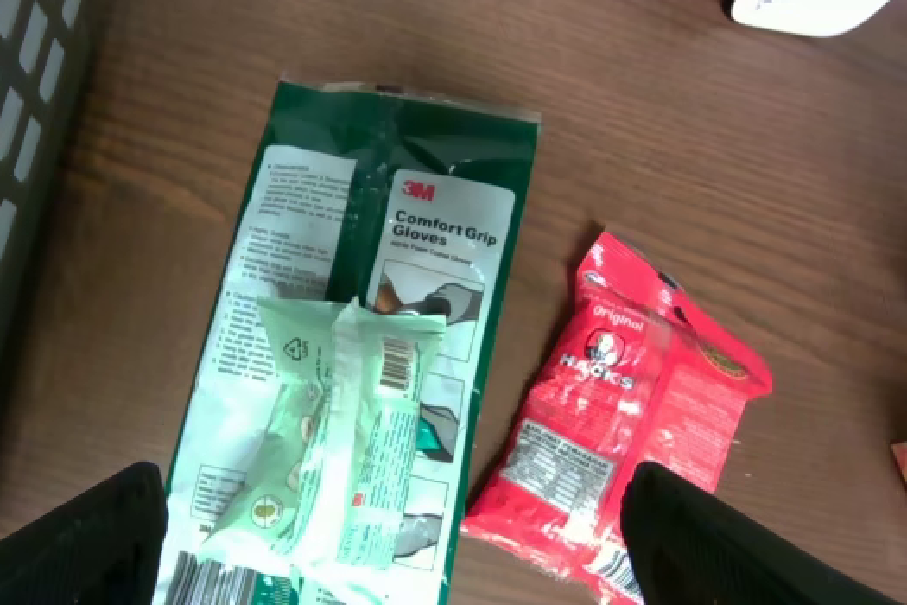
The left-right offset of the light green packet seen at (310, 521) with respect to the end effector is 0.030 m to the left.
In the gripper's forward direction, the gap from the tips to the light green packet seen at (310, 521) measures 0.085 m.
